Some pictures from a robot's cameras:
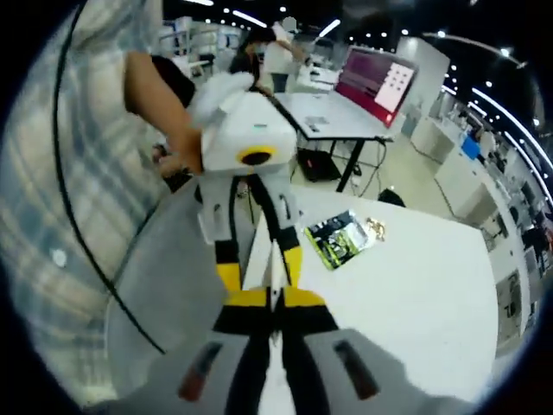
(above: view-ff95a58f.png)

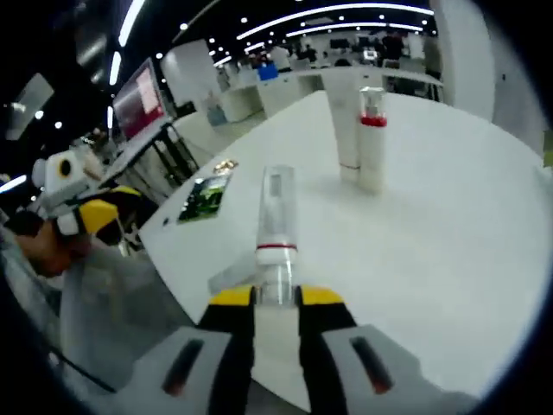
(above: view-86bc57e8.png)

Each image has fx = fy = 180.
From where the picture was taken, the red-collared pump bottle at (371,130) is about 20 centimeters away.
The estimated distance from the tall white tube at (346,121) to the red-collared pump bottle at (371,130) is 5 centimeters.
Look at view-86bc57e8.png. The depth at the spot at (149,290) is 23 centimeters.
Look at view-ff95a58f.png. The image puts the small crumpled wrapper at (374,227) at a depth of 43 centimeters.
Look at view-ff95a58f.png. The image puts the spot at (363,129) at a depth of 40 centimeters.
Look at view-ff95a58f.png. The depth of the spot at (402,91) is 31 centimeters.
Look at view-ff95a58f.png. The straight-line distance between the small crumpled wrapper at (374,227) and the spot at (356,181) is 137 centimeters.
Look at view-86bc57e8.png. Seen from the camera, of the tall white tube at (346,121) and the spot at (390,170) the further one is the spot at (390,170).
